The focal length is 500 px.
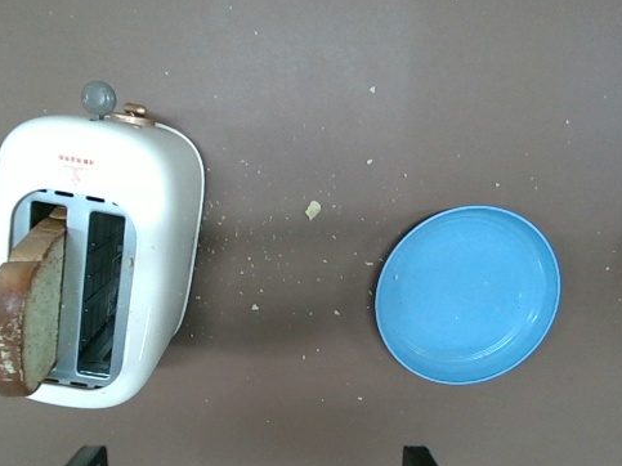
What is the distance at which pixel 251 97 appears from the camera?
497 mm

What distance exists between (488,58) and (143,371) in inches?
17.04

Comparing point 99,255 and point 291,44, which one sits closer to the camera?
point 99,255

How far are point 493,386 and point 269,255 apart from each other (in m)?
0.304

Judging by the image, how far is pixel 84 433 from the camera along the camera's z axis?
55.0 cm

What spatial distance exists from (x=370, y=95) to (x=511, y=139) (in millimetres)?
153

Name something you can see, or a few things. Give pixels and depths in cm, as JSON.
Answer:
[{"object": "blue plate", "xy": [468, 292], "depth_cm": 54.9}, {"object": "toaster", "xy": [150, 276], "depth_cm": 35.8}]

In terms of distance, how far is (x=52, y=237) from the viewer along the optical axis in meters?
0.331

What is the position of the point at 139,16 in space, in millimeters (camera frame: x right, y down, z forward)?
(-161, -204, 475)

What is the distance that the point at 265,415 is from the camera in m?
0.563

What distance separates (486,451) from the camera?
1.951 ft

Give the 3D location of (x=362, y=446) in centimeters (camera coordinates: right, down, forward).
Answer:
(6.1, 25.4, 58.0)

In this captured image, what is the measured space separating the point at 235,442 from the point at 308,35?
1.474ft

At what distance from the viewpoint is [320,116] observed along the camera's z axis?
505mm

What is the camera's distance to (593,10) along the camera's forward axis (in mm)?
508

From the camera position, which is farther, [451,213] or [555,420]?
[555,420]

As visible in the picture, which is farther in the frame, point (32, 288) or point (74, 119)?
point (74, 119)

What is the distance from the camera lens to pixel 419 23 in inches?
19.55
